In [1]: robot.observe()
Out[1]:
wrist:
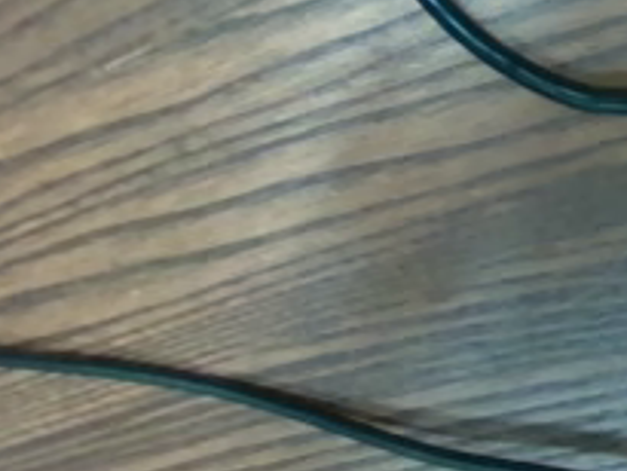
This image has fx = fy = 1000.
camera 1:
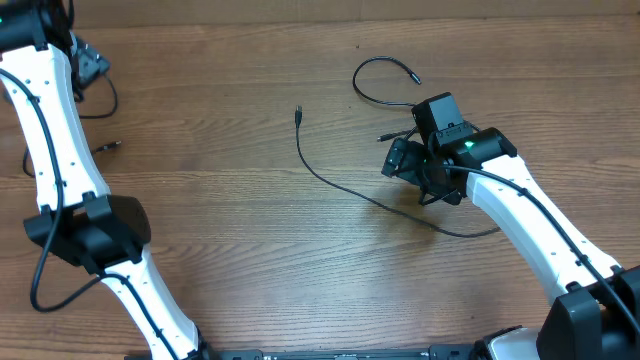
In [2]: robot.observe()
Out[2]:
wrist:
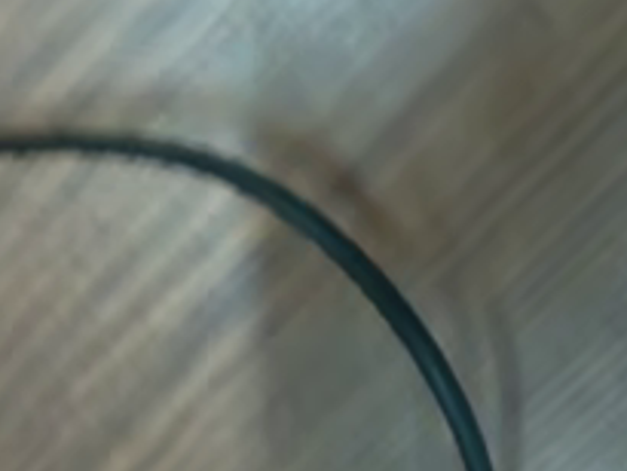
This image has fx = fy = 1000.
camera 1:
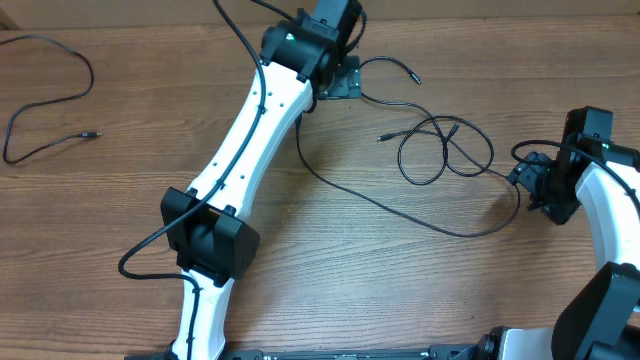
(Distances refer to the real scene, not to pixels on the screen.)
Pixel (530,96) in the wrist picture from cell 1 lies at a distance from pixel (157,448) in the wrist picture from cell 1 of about 11.8 cm.
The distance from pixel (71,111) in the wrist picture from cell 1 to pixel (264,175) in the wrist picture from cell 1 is 4.6 cm.
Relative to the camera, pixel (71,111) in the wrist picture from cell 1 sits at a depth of 22.1 cm.
